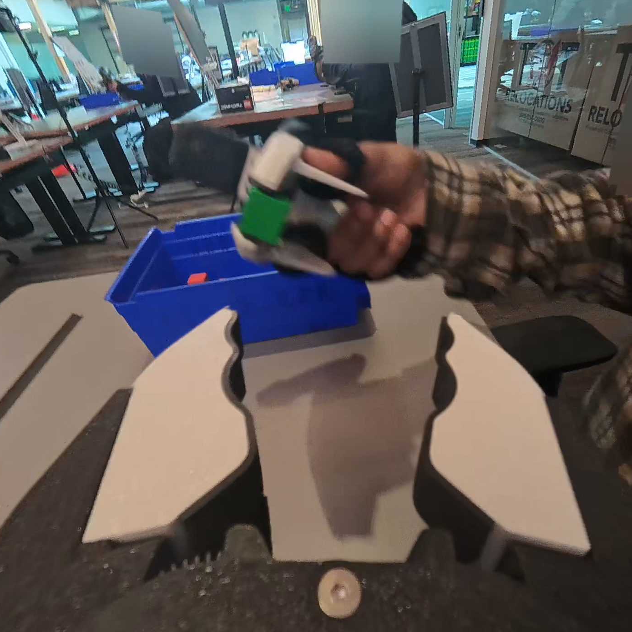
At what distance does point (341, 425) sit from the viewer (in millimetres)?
353

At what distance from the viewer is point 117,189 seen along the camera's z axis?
383.0 cm

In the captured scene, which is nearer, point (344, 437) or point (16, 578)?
point (16, 578)

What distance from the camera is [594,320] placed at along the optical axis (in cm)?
147.0

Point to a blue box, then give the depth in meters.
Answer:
(285, 305), 0.447 meters

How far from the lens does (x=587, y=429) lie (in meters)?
0.333

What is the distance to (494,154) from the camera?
355.9cm

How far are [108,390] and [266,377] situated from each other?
192mm

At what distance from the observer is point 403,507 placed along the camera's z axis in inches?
10.95

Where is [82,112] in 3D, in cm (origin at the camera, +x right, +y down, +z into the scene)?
(-204.5, -178.1, 356.4)

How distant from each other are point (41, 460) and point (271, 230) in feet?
1.214

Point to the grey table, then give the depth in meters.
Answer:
(2, 354), 0.553 meters

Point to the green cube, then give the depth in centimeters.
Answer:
(264, 218), 17.9 centimeters

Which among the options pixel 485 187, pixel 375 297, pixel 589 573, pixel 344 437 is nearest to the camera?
pixel 589 573

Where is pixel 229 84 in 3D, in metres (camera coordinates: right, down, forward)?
(-0.350, -0.956, 1.633)

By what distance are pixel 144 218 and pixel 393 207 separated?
3533 millimetres

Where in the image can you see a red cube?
(196, 279)

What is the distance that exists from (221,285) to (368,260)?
207mm

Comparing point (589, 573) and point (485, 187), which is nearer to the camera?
point (589, 573)

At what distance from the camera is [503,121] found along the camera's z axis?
356.0 centimetres

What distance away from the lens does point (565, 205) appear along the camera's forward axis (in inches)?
12.31
